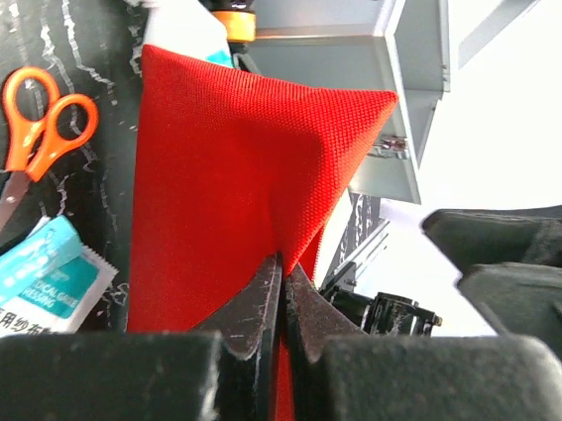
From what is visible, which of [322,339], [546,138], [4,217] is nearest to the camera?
[322,339]

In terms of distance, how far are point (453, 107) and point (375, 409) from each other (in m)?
0.73

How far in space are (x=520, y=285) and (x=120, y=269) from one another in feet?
0.69

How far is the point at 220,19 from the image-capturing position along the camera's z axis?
9.44 inches

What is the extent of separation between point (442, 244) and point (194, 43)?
162 mm

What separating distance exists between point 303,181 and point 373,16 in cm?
15.5

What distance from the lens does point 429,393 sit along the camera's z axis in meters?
0.03

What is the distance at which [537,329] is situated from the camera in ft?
0.48

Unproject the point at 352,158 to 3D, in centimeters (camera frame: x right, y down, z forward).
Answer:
(2.4, -1.7, 13.0)

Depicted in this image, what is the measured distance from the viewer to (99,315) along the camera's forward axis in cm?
23.0

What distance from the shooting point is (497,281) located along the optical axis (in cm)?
13.9

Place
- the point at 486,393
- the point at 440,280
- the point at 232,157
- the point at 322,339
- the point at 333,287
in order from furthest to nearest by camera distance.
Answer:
the point at 440,280 > the point at 333,287 > the point at 232,157 > the point at 322,339 > the point at 486,393

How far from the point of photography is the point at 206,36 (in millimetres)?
207

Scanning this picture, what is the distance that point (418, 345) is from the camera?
33mm

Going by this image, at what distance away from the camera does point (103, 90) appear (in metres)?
0.21

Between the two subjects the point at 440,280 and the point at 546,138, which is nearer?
the point at 546,138

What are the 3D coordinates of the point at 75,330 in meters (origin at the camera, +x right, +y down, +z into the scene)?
(-0.115, 0.067, 0.216)

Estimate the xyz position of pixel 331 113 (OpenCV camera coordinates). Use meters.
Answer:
(0.017, -0.033, 0.132)

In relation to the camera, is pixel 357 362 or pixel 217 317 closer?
pixel 357 362

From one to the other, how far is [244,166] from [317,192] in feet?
0.12

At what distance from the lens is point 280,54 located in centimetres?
27.5

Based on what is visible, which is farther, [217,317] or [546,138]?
[546,138]

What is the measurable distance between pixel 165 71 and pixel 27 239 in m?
0.10
